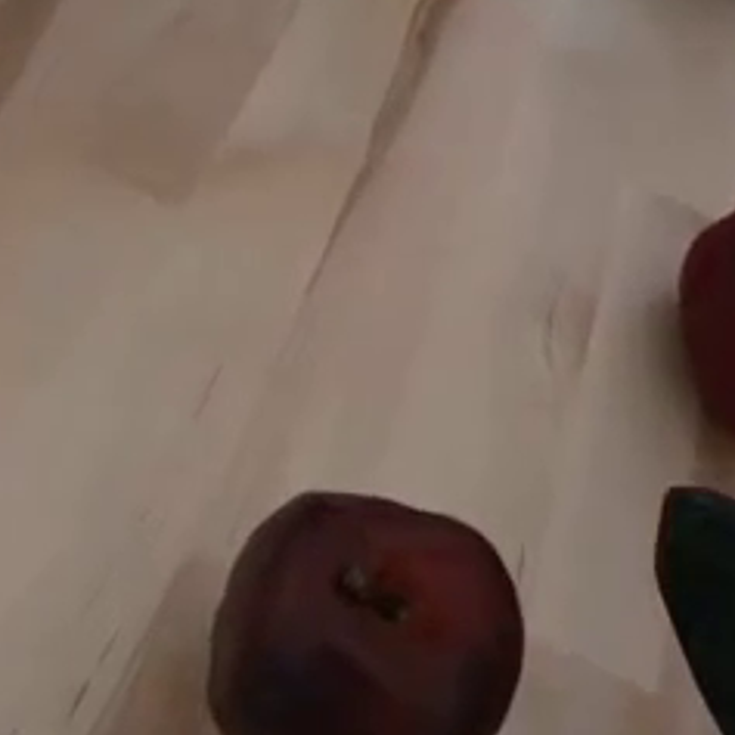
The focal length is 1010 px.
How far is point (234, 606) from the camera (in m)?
0.206
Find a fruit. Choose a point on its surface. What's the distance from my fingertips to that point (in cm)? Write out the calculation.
Where the fingertips would meet: at (324, 542), depth ≈ 11.0 cm
Fruit: at (370, 631), depth ≈ 18.9 cm
Forward = object depth - fingertip depth = 18.9 - 11.0 = 7.9 cm
Right of the fingertips ≈ 1.6 cm
Down from the fingertips ≈ 3.1 cm
Straight-line distance = √(forward² + right² + down²) = √(7.9² + 1.6² + 3.1²) = 8.6 cm
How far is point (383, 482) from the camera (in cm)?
28.7
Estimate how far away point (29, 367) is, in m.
0.280
